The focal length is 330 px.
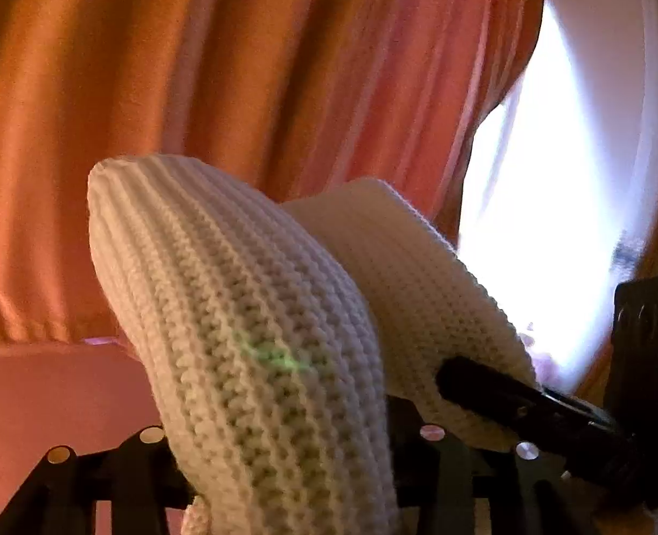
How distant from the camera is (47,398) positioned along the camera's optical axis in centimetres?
38.0

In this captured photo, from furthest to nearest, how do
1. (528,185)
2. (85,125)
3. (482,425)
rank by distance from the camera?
(528,185) > (85,125) > (482,425)

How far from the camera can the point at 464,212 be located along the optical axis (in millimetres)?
989

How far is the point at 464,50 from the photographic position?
0.69 meters

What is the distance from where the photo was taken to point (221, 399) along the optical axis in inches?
2.73

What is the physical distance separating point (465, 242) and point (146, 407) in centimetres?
105.4

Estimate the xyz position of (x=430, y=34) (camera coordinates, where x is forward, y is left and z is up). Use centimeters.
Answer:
(62.0, -25.8, 55.0)

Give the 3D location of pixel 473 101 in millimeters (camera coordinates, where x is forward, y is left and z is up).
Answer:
(761, -404, 450)

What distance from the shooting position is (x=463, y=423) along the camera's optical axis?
0.12m

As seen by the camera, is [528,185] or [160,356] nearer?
[160,356]

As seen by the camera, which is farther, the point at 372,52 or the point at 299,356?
the point at 372,52

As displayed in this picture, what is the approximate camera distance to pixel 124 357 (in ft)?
1.81

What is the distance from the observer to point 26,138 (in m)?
0.29

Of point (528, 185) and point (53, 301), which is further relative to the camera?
point (528, 185)

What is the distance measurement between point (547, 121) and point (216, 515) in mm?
1260

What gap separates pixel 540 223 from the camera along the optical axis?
972mm

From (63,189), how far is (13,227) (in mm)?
110

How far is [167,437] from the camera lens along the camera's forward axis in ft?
0.24

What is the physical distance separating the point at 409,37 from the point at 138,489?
0.83 meters

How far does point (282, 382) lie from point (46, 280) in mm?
577

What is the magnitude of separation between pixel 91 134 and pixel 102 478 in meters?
0.48

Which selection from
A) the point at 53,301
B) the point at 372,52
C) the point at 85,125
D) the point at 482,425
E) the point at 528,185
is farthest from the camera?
the point at 528,185

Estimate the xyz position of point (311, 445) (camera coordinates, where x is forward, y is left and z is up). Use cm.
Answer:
(6.8, 0.3, -4.0)
